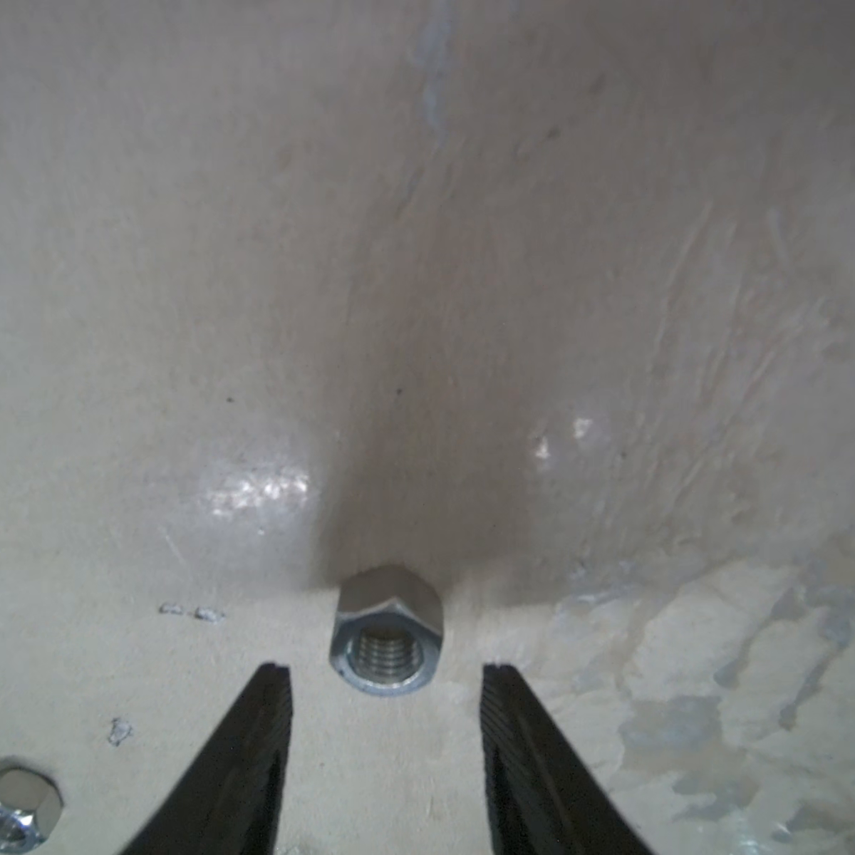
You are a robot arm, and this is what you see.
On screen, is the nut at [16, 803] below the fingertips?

yes

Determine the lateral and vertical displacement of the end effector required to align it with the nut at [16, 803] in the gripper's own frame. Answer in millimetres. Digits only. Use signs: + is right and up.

-110, -70

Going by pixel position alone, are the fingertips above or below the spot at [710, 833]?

above

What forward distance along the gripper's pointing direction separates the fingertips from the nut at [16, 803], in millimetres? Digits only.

17

